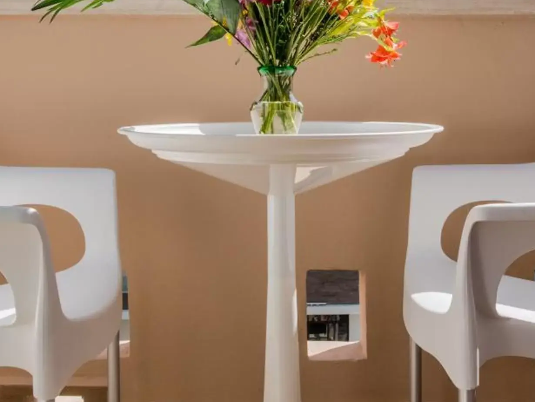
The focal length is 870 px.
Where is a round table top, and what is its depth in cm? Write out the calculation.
Pixel: (281, 149)
Edges: (119, 133), (440, 130)
Size in pixels = √((440 - 119)² + (133 - 130)²) = 321 px
Physical size ≈ 54.8 cm
Depth = focal length · physical size / size in pixels = 870 · 54.8 / 321 = 148.5 cm
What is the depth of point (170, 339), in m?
2.258
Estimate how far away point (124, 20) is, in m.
2.261
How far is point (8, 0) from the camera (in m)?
2.232
